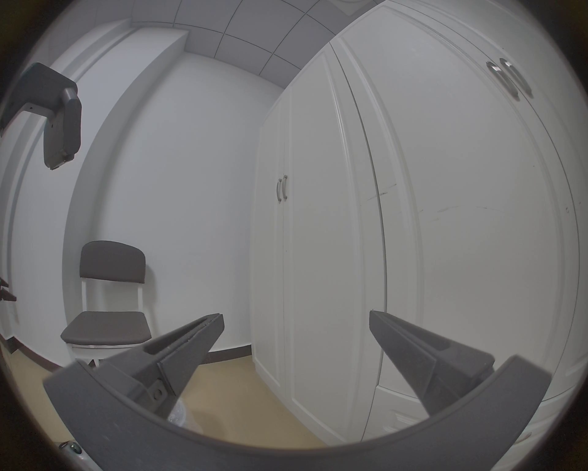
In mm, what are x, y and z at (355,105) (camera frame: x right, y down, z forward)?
(181, -388, 369)

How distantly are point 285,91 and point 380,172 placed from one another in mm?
917

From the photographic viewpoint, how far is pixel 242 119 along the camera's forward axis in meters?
1.24

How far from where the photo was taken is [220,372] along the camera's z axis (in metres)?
0.78

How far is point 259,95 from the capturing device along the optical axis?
1381 mm

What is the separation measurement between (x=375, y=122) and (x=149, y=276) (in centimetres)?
128.7

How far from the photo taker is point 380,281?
30.3 centimetres

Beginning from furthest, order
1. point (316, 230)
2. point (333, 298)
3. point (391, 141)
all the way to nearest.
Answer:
point (316, 230) > point (333, 298) > point (391, 141)

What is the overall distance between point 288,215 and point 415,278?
48.1cm

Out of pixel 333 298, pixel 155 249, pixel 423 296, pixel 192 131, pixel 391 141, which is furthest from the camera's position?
pixel 192 131

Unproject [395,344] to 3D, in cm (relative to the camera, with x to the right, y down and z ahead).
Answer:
(5.3, 5.5, 6.3)

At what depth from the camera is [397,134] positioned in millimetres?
278

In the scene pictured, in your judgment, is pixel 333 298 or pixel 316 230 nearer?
pixel 333 298

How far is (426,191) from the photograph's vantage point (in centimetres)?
23.5

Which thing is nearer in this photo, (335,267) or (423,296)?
(423,296)

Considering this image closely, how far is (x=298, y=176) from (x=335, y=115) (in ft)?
0.84

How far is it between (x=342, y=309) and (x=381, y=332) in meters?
0.33

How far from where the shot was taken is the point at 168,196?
2.830 ft

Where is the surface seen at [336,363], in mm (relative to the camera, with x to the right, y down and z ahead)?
(118, 351, 359)

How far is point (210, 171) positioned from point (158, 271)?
0.78m

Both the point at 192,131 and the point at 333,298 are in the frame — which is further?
the point at 192,131

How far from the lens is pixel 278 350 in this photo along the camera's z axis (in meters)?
0.60

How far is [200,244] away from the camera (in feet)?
3.17
